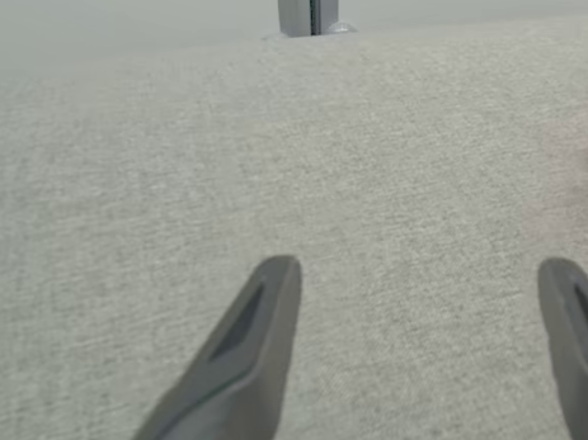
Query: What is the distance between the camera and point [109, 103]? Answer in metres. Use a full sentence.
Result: Looking through the camera, point [109, 103] is about 0.271 m away.
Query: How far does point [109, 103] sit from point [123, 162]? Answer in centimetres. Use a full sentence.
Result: The actual distance between point [123, 162] and point [109, 103] is close to 4.7 cm.
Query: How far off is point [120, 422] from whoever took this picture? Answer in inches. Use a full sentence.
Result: Seen from the camera, point [120, 422] lies at a depth of 5.9 in.
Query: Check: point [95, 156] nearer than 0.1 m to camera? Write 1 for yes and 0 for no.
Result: 0
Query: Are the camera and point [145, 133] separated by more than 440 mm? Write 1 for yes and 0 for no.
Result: 0
